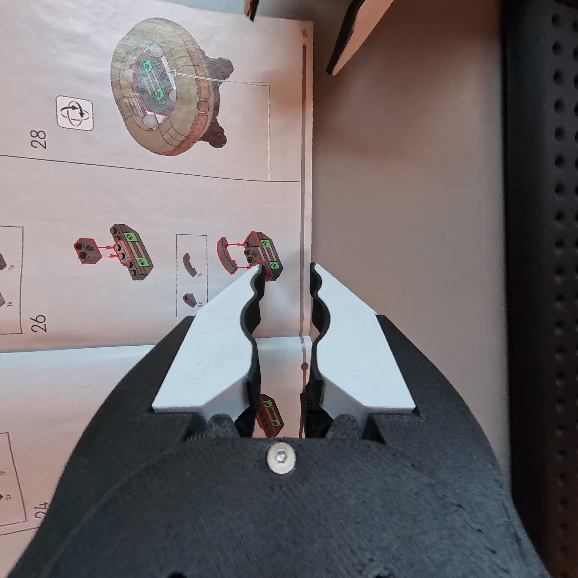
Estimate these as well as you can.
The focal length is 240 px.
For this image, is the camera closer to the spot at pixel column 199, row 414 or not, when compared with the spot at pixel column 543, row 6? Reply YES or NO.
YES
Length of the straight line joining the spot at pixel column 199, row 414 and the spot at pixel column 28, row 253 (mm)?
136
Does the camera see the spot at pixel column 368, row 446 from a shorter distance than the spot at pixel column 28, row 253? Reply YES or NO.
YES
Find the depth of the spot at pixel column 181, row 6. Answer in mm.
139
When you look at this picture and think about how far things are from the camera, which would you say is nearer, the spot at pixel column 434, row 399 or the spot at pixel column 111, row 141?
spot at pixel column 434, row 399
